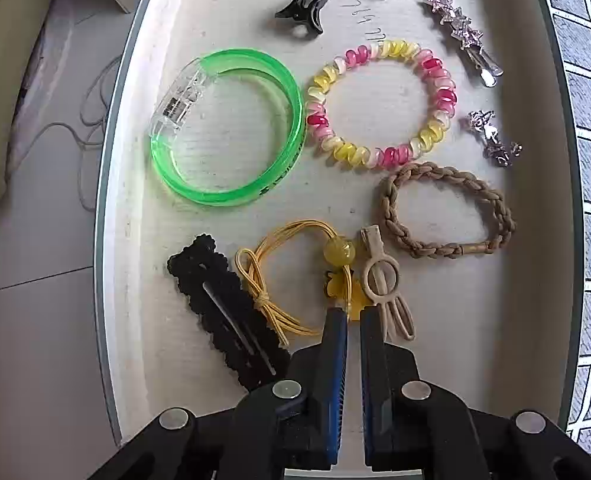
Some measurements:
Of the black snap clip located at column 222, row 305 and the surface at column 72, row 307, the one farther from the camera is the surface at column 72, row 307.
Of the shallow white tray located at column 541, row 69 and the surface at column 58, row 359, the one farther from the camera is the surface at column 58, row 359.
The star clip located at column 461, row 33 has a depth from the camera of 6.2 inches.
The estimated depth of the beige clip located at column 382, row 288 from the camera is 6.3 inches.
